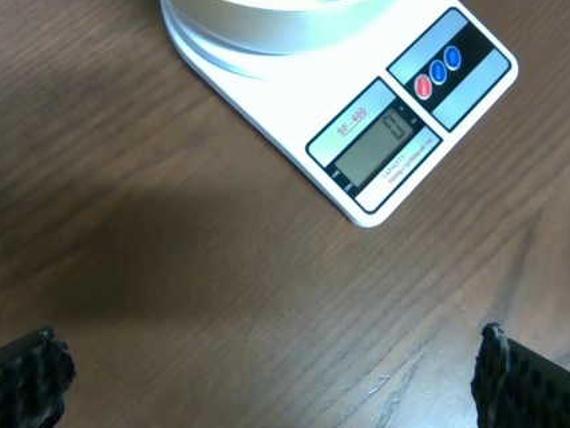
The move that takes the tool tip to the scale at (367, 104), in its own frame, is 5 cm right, 1 cm up and 19 cm forward.
